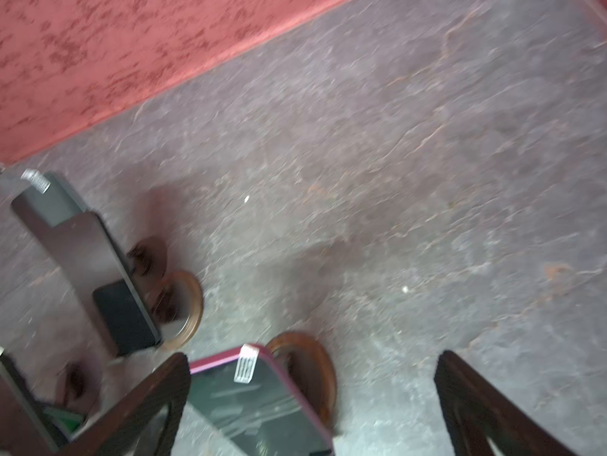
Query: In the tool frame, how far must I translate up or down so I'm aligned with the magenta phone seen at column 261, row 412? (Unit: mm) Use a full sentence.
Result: The gripper's vertical error to the magenta phone seen at column 261, row 412, expressed in its own frame, is 110 millimetres down.
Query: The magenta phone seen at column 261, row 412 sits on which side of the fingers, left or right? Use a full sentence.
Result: Relative to the gripper, the magenta phone seen at column 261, row 412 is on the left.
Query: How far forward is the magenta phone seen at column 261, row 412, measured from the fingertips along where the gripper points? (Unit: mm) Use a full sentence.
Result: Along the gripper's pointing direction, the magenta phone seen at column 261, row 412 lies ahead of the fingertips by 46 millimetres.
